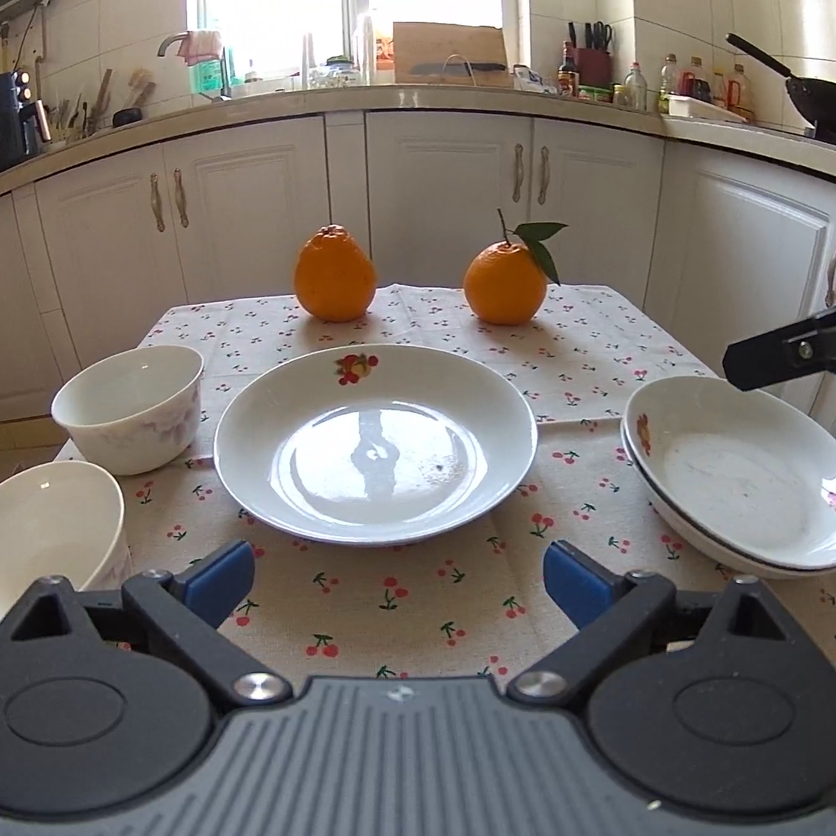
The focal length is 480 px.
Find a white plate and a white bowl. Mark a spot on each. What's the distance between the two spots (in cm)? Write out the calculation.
White plate: at (392, 445), depth ≈ 29.9 cm
White bowl: at (146, 425), depth ≈ 24.7 cm
Offset across the image ≈ 14.1 cm
Depth offset = 29.9 - 24.7 = 5.2 cm
Total distance = √(offset across the image² + depth offset²) = √(14.1² + 5.2²) = 15.0 cm
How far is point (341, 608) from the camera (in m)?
0.207
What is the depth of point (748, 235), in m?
0.741
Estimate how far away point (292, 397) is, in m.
0.317
